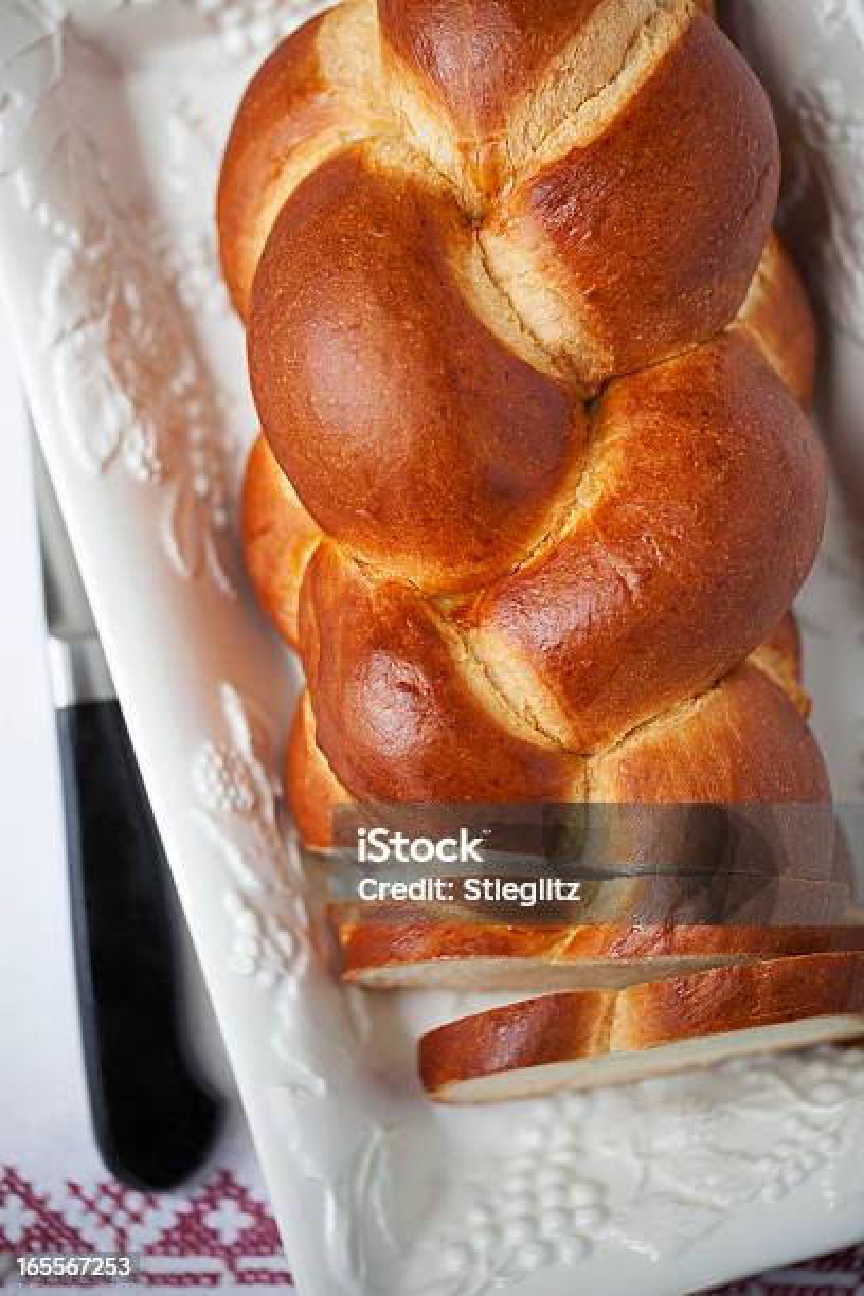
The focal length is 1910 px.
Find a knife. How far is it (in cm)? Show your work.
Pixel: (117, 901)
Endpoints: (34, 437), (162, 1186)
Apparent size = √((162 - 34)² + (1186 - 437)²) = 760 px
Real size ≈ 18.5 cm
Distance from the camera = focal length · real size / apparent size = 1910 · 18.5 / 760 = 46.5 cm
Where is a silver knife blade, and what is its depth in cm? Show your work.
Pixel: (66, 604)
Endpoints: (34, 435), (85, 699)
Apparent size = √((85 - 34)² + (699 - 435)²) = 269 px
Real size ≈ 6.5 cm
Distance from the camera = focal length · real size / apparent size = 1910 · 6.5 / 269 = 46.2 cm
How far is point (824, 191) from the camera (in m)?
0.440
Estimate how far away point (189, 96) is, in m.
0.471
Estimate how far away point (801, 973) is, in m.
0.418
